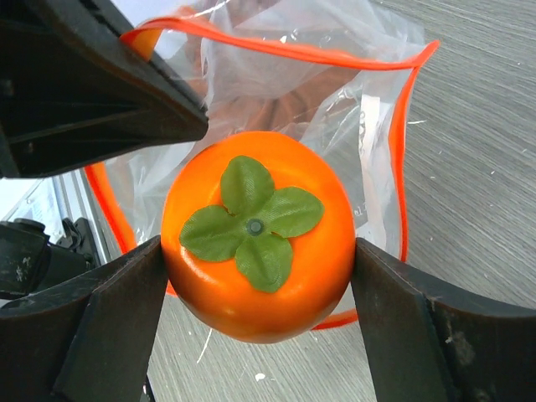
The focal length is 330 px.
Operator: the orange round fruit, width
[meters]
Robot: about 0.074 metres
